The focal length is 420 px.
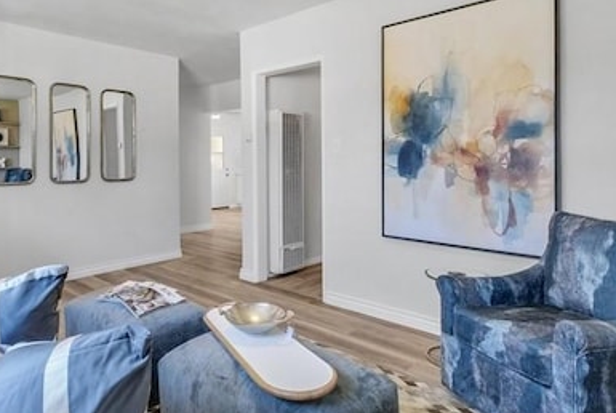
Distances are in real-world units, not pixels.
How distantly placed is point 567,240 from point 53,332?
225cm

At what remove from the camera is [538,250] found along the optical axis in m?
2.64

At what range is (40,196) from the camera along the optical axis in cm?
364

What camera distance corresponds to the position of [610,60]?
2.39m

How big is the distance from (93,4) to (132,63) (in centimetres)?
132

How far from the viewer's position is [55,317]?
0.89 m

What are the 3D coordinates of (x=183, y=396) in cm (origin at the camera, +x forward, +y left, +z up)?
(158, 47, -69)

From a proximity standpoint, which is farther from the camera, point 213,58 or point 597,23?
point 213,58

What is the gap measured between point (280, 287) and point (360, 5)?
8.18 feet

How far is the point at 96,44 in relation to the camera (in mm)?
3885

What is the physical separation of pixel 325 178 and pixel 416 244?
2.85 ft

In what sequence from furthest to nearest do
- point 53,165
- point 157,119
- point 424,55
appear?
point 157,119, point 53,165, point 424,55

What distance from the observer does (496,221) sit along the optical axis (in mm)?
2741

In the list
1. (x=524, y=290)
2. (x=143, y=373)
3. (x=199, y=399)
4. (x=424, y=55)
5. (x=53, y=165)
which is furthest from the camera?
(x=53, y=165)

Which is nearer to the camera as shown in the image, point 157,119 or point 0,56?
point 0,56

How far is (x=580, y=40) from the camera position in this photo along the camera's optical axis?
2449 mm

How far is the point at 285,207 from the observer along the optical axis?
428cm

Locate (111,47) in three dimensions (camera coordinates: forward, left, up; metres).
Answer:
(4.02, 2.06, 1.67)

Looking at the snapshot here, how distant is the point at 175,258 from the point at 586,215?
390 centimetres

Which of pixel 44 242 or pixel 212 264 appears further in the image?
pixel 212 264

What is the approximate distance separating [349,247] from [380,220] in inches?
13.8

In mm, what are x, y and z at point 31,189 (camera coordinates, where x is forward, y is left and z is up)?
(3570, 2579, 147)

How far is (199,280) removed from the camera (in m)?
4.09
